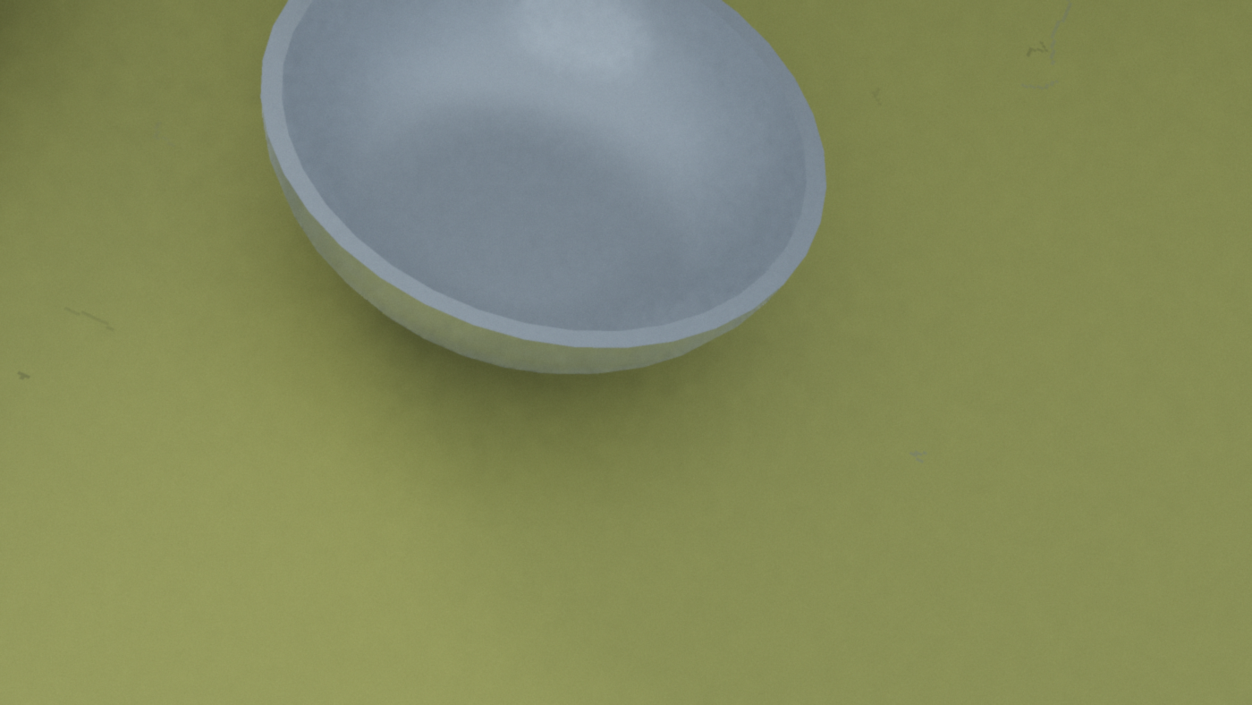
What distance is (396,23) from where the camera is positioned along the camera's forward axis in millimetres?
627

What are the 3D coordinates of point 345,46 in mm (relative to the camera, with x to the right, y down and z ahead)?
(-41, -45, 620)

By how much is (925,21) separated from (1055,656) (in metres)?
0.125

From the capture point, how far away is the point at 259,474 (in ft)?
1.911

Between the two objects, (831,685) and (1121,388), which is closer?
(831,685)

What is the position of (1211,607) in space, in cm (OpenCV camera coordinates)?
(8.5, 3.7, 61.0)

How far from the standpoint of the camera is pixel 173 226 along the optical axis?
0.608 metres

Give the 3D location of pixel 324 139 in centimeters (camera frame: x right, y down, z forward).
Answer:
(-4.4, -3.1, 61.4)

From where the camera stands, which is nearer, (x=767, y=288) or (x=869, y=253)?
(x=767, y=288)

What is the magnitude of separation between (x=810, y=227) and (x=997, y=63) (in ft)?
0.269

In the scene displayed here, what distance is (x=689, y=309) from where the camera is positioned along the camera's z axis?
0.610 m

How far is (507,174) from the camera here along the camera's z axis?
62.6cm

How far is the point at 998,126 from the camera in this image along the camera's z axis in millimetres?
665

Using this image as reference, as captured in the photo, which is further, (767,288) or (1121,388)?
(1121,388)

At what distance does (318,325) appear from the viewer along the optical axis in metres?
0.603

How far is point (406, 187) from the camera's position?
619 millimetres

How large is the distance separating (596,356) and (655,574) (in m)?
0.032

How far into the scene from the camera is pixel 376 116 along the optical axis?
2.048 ft

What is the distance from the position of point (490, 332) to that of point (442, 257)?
1.46 inches

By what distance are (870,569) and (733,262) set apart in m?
0.051

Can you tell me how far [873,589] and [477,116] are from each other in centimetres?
9.6
